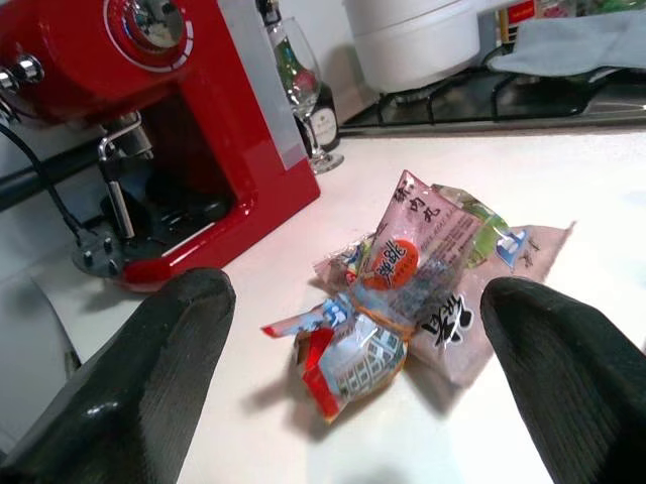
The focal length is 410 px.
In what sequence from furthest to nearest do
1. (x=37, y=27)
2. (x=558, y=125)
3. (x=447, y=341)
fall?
(x=558, y=125) → (x=37, y=27) → (x=447, y=341)

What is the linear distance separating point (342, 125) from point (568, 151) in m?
0.37

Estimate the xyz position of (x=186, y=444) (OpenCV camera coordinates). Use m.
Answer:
(-0.026, 0.038, 0.077)

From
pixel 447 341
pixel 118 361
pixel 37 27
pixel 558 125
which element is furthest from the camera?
pixel 558 125

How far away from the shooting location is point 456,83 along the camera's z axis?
582 millimetres

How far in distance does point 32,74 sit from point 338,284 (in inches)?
10.74

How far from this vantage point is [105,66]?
31.7 cm

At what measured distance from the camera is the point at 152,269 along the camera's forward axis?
1.284ft

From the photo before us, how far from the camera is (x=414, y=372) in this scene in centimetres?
22.9

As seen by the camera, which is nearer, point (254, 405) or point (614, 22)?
point (254, 405)

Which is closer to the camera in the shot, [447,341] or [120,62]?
[447,341]

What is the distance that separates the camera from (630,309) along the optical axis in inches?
8.57

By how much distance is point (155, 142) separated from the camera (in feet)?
1.45

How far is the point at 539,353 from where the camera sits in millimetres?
78

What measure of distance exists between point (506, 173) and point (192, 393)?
14.55 inches

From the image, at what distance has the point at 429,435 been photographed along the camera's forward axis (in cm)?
19.9

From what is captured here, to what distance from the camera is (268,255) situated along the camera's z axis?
41.3cm

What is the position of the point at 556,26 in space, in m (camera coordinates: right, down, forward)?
(0.294, -0.277, 0.520)

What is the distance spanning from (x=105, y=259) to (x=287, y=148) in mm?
216

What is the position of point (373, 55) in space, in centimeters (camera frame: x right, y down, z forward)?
(7.0, -27.7, 60.3)

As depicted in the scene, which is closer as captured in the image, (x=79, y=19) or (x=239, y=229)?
(x=79, y=19)

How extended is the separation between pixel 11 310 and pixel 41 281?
4.3 cm

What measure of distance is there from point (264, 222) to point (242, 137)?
92 mm
